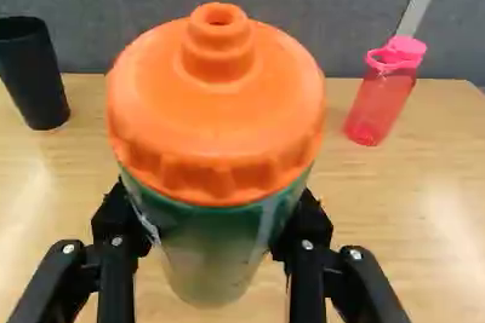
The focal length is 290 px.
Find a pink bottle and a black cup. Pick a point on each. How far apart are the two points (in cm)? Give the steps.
Pink bottle: pixel (389, 79), depth ≈ 39.2 cm
Black cup: pixel (15, 42), depth ≈ 37.1 cm
Offset in the image plane ≈ 49.8 cm
Depth offset = 39.2 − 37.1 = 2.1 cm
Straight-line distance = √(offset in the image plane² + depth offset²) = √(49.8² + 2.1²) = 49.8 cm
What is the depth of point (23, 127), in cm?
47.6
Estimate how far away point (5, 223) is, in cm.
34.7
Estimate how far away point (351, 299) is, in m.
0.111
